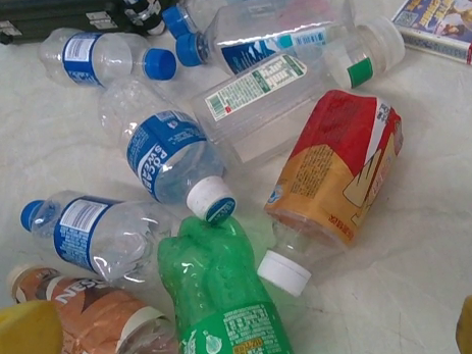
Q1. Trimming the picture from its right side, which would disappear sooner: the red-and-orange labelled bottle @ (337,162) or the green bottle @ (231,321)?
A1. the red-and-orange labelled bottle

Q2. If a hook dragged the small printed box @ (456,10) horizontally until it lined up with the picture's centre, would it move right or left?
A2. left

Q3. Suppose the red-and-orange labelled bottle @ (337,162) gets towed away from the green bottle @ (231,321). Which side of the red-and-orange labelled bottle @ (337,162) is at the front, right or left?
A3. right

Q4. Where, left or right, would the small printed box @ (456,10) be in a top-bottom flipped copy of the picture?
A4. right

